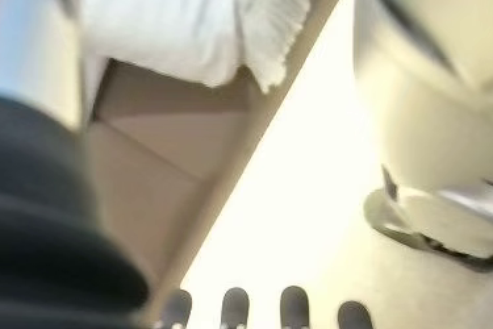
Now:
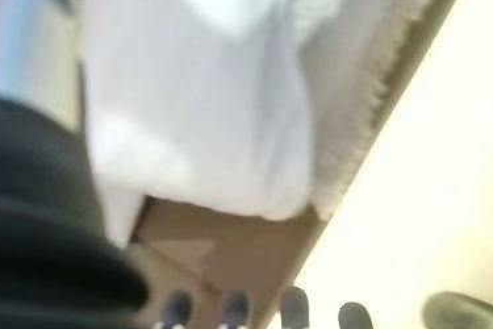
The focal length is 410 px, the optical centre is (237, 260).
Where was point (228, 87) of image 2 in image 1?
[156, 37]
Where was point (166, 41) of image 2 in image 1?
out of view
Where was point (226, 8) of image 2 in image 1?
out of view
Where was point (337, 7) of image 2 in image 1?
out of view
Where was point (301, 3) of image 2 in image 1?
out of view
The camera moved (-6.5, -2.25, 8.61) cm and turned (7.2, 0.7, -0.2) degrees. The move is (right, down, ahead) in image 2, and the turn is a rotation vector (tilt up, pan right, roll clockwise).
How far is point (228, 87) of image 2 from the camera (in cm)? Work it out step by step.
In image 1: (156, 37)
Lens distortion: too large to triangulate
Depth by eye ≈ 28.7 cm
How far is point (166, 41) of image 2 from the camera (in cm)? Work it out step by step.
In image 1: out of view, so can't triangulate
Depth by eye ≈ 27.2 cm
